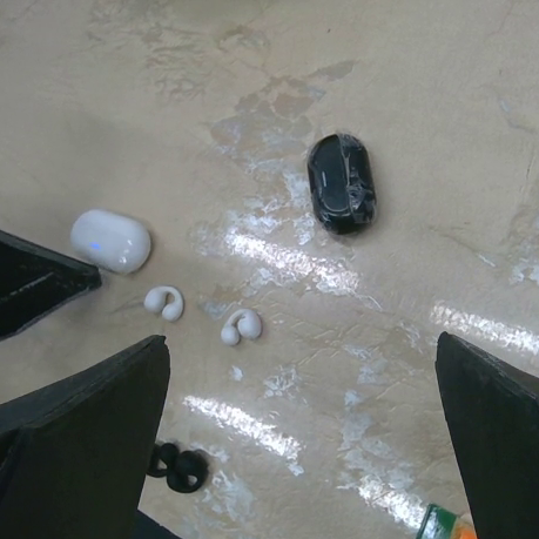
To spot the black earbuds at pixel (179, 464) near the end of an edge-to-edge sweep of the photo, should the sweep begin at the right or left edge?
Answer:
right
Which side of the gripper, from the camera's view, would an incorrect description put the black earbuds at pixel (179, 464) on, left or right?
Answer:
right
